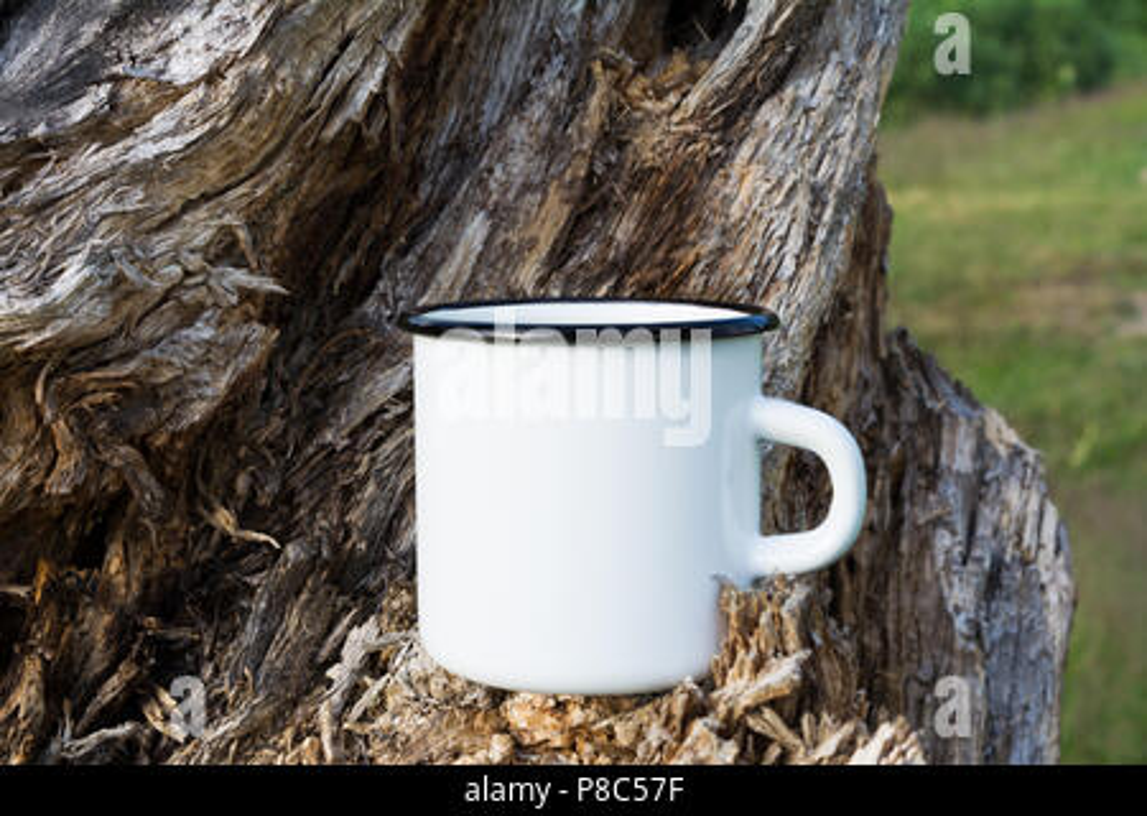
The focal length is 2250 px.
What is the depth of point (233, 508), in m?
0.60
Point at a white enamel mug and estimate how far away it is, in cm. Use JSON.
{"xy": [600, 488], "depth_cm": 51.1}
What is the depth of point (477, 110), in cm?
63.5
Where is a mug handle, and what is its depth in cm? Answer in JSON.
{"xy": [839, 475], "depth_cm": 52.4}
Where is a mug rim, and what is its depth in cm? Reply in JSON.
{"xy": [562, 327], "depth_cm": 50.1}
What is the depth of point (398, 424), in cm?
60.9
